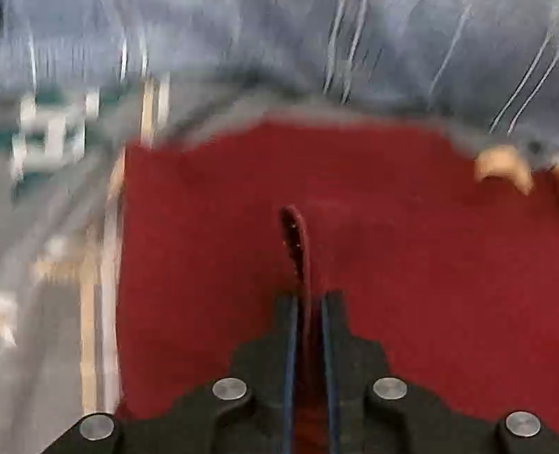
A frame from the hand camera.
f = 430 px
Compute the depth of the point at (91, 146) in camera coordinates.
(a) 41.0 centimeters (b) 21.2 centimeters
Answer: (b)
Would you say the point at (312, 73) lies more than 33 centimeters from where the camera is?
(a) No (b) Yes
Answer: (a)
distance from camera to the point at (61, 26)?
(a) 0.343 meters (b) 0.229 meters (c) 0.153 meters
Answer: (b)
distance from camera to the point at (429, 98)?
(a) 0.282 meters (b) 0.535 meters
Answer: (a)
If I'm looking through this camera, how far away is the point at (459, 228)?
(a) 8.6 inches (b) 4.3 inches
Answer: (a)
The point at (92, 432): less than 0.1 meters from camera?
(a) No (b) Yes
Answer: (b)
